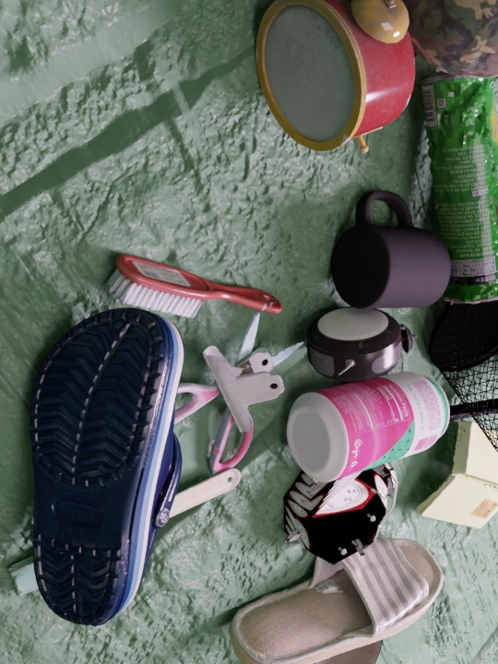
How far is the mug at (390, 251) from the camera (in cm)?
81.6
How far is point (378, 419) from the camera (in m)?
0.821
